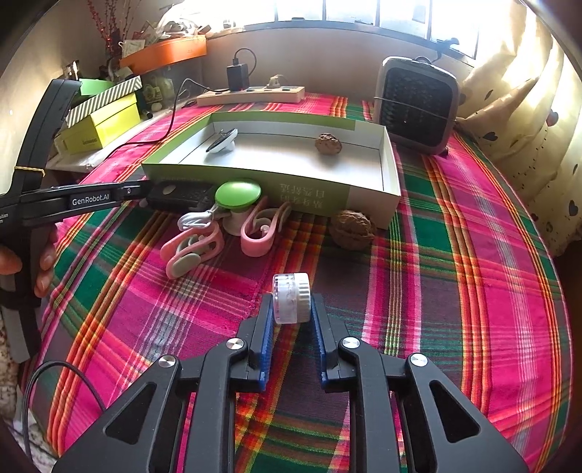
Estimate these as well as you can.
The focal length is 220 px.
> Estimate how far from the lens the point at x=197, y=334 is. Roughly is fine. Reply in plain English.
12 centimeters, roughly.
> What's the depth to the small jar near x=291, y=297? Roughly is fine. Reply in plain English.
It's 10 centimeters away.
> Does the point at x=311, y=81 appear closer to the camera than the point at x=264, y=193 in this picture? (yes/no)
No
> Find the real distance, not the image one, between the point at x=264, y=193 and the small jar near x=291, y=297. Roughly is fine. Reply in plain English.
Roughly 9 centimeters in a straight line.
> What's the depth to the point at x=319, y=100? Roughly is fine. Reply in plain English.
Approximately 42 centimeters.
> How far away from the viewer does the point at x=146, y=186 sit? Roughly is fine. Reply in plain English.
Looks like 18 centimeters.
